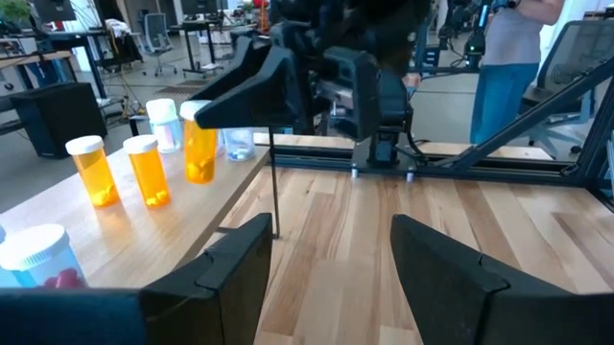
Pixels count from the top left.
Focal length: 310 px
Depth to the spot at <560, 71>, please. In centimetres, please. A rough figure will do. 257 centimetres.
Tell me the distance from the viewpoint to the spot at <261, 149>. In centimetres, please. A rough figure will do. Depth: 39 centimetres.
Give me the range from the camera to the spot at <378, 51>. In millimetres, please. It's roughly 227 millimetres from the lens.
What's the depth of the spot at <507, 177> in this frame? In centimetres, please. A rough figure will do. 59 centimetres.
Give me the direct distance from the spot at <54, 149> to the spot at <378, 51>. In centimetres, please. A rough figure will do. Somewhere around 336 centimetres.
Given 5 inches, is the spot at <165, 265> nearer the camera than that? no
